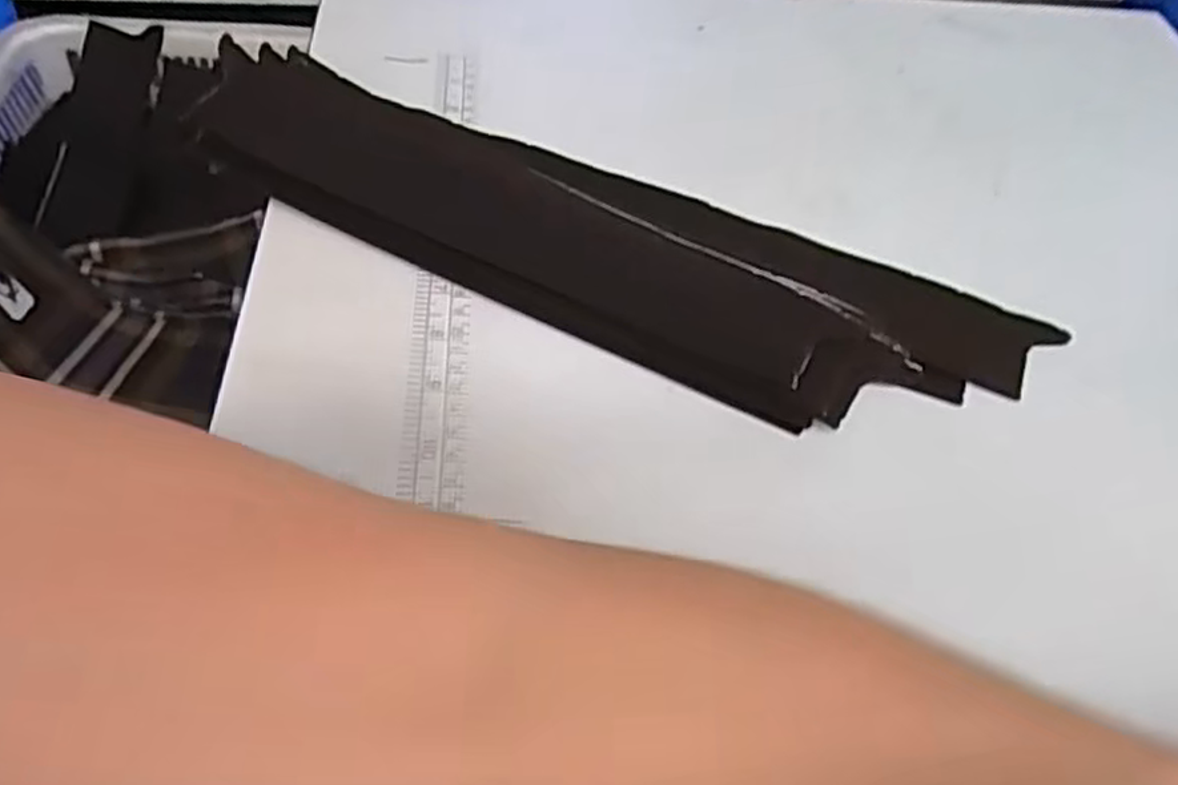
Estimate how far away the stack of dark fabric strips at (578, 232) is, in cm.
38.1
